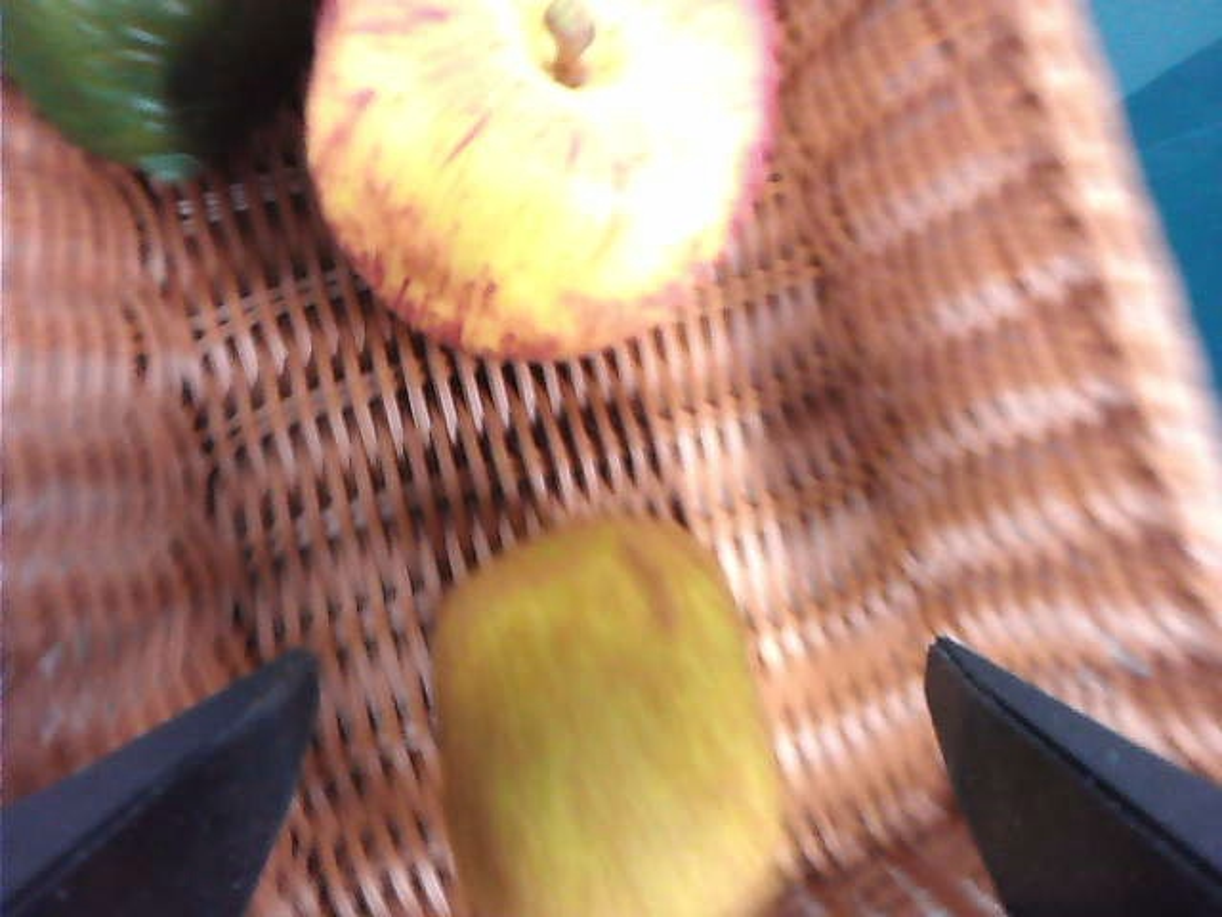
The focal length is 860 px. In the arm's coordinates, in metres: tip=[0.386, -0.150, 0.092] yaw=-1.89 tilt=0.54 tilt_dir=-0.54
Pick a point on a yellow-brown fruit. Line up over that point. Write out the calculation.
Yellow-brown fruit: at (602, 734)
Going straight down, the gripper lands at: (632, 668)
Offset right in the image ≈ -0.004 m
Offset up in the image ≈ -0.009 m
Image right, in the arm's axes = (cos(yaw), sin(yaw)) = (cos(-1.89), sin(-1.89)) = (-0.314, -0.949)
Image up, in the arm's axes = (-sin(yaw), cos(yaw)) = (0.949, -0.314)
Move = offset right × image right + offset up × image up = -0.004 × (-0.314, -0.949) + (-0.009) × (0.949, -0.314) = (-0.007, 0.007) m
Goal = tip + move = (0.386, -0.150) + (-0.007, 0.007) = (0.379, -0.143) m
Length of the move = √((-0.007)² + 0.007²) = 0.010 m
Lined up to begin with (within 0.02 m)? 0.010 < 0.02, so yes
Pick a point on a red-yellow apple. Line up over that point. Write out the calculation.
Red-yellow apple: at (545, 161)
Going straight down, the gripper lands at: (632, 668)
Offset right in the image ≈ -0.013 m
Offset up in the image ≈ 0.066 m
Image right, in the arm's axes = (cos(yaw), sin(yaw)) = (cos(-1.89), sin(-1.89)) = (-0.314, -0.949)
Image up, in the arm's axes = (-sin(yaw), cos(yaw)) = (0.949, -0.314)
Move = offset right × image right + offset up × image up = -0.013 × (-0.314, -0.949) + 0.066 × (0.949, -0.314) = (0.067, -0.008) m
Goal = tip + move = (0.386, -0.150) + (0.067, -0.008) = (0.453, -0.158) m
Length of the move = √(0.067² + (-0.008)²) = 0.067 m
Lined up to begin with (within 0.02 m)? 0.067 ≥ 0.02, so no
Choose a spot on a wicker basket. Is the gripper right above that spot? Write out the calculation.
Wicker basket: at (917, 383)
Going straight down, the gripper lands at: (632, 668)
Offset right in the image ≈ 0.062 m
Offset up in the image ≈ 0.052 m
Image right, in the arm's axes = (cos(yaw), sin(yaw)) = (cos(-1.89), sin(-1.89)) = (-0.314, -0.949)
Image up, in the arm's axes = (-sin(yaw), cos(yaw)) = (0.949, -0.314)
Move = offset right × image right + offset up × image up = 0.062 × (-0.314, -0.949) + 0.052 × (0.949, -0.314) = (0.030, -0.075) m
Goal = tip + move = (0.386, -0.150) + (0.030, -0.075) = (0.416, -0.225) m
Length of the move = √(0.030² + (-0.075)²) = 0.081 m
Lined up (within 0.02 m)? 0.081 ≥ 0.02, so no
